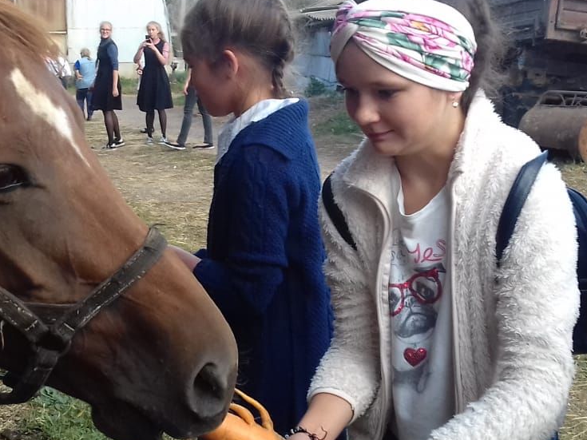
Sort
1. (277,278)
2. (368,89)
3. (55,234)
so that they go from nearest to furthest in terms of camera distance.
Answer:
1. (55,234)
2. (368,89)
3. (277,278)

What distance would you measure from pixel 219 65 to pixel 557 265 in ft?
3.87

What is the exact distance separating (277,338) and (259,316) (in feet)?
0.29

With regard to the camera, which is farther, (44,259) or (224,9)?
(224,9)

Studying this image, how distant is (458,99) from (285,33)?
782 mm

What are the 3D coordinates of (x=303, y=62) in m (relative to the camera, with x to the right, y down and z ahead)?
(0.29, -4.56, 21.92)

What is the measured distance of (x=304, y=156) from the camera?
2.11 meters

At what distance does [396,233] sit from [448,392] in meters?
0.36

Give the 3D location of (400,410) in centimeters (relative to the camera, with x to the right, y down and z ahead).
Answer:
(24, 42, 166)

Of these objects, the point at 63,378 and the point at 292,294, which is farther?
the point at 292,294

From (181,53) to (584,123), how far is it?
787 cm

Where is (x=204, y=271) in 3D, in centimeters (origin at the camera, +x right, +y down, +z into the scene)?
(-24, 14, 204)

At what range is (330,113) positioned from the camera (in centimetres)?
1652

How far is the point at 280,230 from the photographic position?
198 centimetres

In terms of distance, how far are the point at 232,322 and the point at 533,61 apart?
961 cm

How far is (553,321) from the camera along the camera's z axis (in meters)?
1.45

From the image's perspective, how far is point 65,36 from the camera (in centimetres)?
2296

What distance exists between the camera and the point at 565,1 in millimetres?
9640

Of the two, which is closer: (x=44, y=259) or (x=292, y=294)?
(x=44, y=259)

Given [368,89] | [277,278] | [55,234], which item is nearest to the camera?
[55,234]

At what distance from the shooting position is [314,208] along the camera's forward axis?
2.11 m

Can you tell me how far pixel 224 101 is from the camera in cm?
226

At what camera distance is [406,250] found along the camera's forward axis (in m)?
1.65
